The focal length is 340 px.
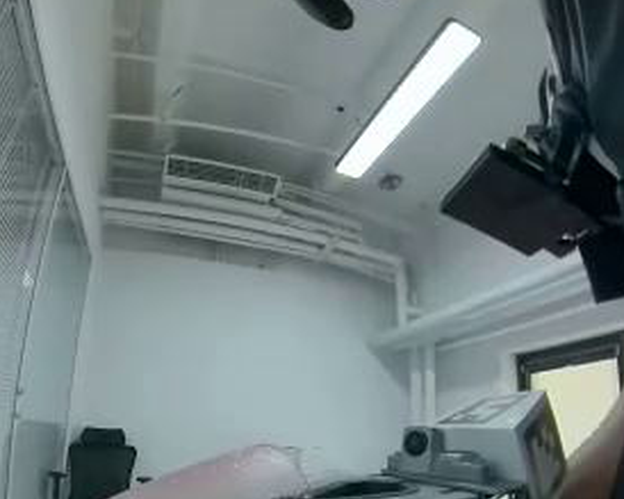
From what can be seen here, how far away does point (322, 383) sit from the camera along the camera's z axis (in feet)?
9.719

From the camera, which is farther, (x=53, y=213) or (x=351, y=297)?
(x=351, y=297)

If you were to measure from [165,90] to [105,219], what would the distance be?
1085 mm

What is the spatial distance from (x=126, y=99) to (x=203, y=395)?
94.17 inches

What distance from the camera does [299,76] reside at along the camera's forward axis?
2487mm

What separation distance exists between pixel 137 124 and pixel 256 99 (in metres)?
0.923

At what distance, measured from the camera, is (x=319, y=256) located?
10.542 ft

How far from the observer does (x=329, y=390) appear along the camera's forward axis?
2.960 m

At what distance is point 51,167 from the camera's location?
4.525 feet

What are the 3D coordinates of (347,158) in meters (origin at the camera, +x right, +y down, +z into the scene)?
(0.231, -0.584, 2.353)

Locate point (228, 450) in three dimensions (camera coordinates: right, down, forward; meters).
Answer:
(-0.605, 1.558, 2.325)

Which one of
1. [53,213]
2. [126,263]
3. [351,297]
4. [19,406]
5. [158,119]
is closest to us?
[19,406]

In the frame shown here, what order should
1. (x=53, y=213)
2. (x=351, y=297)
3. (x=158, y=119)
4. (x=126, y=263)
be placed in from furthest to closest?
(x=351, y=297)
(x=126, y=263)
(x=158, y=119)
(x=53, y=213)

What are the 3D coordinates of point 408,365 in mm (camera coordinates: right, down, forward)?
(1043, 1143, 3500)

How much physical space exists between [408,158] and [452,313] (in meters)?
1.299

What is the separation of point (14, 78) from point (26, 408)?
1397mm

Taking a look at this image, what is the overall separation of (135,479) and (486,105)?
12.430 ft

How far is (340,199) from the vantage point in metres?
3.370

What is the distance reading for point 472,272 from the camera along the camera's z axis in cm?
305.3

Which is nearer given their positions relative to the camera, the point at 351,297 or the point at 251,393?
the point at 251,393

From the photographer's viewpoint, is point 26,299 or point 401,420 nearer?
point 26,299

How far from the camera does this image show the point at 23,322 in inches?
44.37

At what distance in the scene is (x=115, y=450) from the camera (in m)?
1.833
